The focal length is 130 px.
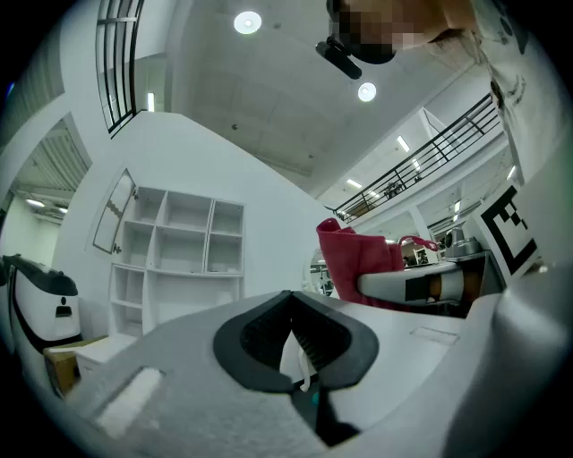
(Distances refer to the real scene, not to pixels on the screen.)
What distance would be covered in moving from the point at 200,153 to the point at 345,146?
5.049 metres

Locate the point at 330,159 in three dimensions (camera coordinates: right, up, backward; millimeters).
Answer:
(1826, 2839, -5239)

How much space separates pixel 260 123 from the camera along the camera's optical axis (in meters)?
3.756

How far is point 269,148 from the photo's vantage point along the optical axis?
4656 millimetres

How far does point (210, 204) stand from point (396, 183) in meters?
4.532

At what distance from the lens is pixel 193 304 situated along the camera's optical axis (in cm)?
87.0

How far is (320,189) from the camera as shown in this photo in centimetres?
579.9

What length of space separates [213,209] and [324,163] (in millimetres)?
5555

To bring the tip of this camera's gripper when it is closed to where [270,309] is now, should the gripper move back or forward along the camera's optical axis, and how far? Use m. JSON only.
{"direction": "back", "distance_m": 0.033}

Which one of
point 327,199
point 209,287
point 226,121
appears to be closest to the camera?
point 209,287

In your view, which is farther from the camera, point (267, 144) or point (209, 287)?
point (267, 144)

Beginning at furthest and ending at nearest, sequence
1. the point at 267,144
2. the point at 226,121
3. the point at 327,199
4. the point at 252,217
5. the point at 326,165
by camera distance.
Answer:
the point at 327,199 → the point at 326,165 → the point at 267,144 → the point at 226,121 → the point at 252,217

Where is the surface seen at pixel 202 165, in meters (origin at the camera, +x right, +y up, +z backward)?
(-1.017, 0.741, -1.387)

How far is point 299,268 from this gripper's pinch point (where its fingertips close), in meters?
1.442

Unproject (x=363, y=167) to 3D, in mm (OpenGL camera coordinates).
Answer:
(3209, 2514, -5063)

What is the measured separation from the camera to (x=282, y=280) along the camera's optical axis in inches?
52.32

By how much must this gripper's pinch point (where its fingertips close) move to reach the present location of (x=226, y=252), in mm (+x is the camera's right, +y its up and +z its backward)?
(-564, -187, -1058)

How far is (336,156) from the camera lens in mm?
4965

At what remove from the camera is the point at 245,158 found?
1.787 m

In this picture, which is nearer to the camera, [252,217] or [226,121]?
[252,217]

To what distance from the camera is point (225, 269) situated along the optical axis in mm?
1101

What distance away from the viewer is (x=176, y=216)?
105.0cm

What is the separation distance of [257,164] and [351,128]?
14.590 ft

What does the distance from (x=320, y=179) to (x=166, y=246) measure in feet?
19.168

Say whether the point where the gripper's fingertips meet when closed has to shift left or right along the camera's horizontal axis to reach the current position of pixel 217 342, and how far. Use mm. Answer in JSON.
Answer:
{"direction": "left", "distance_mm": 39}

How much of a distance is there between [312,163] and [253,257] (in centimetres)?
543.1

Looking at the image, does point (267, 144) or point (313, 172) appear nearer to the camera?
point (267, 144)
